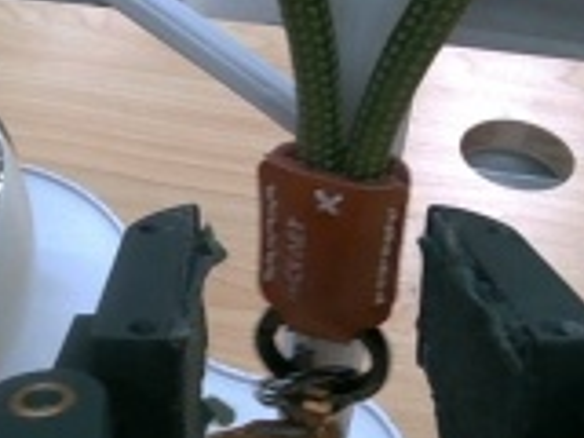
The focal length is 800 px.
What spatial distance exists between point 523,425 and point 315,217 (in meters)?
0.041

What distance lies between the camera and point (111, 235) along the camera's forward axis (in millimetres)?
292

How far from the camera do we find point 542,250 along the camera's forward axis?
31.6 centimetres

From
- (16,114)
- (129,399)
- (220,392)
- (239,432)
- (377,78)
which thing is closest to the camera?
(129,399)

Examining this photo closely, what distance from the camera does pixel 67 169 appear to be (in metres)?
0.336

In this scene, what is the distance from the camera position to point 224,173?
0.339 metres

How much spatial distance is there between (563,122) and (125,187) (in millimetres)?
205

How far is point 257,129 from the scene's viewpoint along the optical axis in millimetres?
362

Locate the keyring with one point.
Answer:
[330,239]

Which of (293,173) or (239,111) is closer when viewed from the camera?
(293,173)

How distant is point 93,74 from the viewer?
0.389 metres

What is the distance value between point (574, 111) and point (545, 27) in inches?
55.66

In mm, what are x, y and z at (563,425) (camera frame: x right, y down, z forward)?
(25, 19, 73)

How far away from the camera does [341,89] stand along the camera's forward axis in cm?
10.1

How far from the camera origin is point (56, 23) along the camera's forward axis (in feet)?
1.383

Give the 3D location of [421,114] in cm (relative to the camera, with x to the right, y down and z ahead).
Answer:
(6.0, -4.9, 37.8)

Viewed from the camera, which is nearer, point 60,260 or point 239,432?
point 239,432
